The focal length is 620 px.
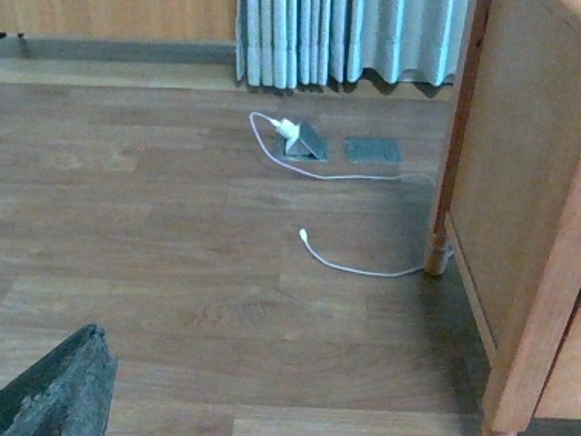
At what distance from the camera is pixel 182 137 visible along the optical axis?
4.741ft

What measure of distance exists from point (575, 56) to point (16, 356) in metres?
0.770

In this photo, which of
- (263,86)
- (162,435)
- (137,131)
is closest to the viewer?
(162,435)

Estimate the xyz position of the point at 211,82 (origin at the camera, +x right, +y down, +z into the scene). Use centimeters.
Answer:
(-22.6, -38.7, 175.7)

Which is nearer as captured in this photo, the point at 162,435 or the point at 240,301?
the point at 162,435

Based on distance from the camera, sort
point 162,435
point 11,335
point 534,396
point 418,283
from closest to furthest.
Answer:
point 534,396 < point 162,435 < point 11,335 < point 418,283

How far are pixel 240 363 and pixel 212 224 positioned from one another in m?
0.351

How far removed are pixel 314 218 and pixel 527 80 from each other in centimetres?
62.7

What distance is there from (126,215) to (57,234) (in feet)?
0.413

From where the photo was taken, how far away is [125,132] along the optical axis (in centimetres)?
145.7

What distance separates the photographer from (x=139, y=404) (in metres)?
0.774

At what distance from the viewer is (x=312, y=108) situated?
5.315 ft

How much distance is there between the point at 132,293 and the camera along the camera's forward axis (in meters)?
0.957

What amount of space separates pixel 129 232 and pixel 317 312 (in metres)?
0.389

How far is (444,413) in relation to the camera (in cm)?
76.2

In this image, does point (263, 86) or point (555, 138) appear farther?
point (263, 86)

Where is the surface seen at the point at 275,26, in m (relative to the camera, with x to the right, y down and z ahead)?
(-0.038, -0.491, 1.580)

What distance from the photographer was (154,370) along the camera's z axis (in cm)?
82.4

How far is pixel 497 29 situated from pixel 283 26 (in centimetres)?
97.2

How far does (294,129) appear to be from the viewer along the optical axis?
142.9 centimetres

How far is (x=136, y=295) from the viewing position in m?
0.953

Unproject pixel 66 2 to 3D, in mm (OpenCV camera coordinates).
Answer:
(-610, -588, 1678)

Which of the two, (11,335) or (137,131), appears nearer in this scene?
(11,335)
